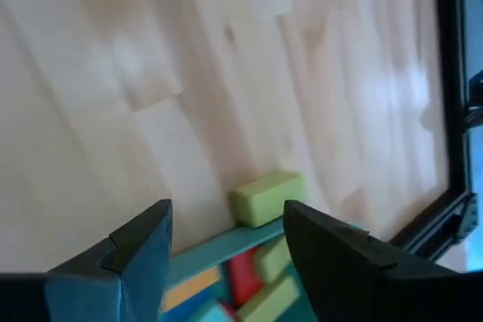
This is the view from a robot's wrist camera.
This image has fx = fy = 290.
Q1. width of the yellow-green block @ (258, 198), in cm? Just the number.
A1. 3.8

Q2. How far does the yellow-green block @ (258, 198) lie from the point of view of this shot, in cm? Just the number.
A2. 24.7

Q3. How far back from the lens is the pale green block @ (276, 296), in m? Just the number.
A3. 0.275

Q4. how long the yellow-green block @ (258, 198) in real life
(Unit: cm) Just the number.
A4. 7.1

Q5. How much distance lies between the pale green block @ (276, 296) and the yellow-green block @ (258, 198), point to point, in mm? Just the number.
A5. 104

